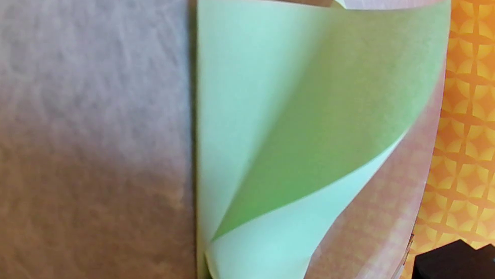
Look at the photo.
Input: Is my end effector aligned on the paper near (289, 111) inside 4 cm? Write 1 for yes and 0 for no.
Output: 0
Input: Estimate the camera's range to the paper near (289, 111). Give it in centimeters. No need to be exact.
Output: 9 cm
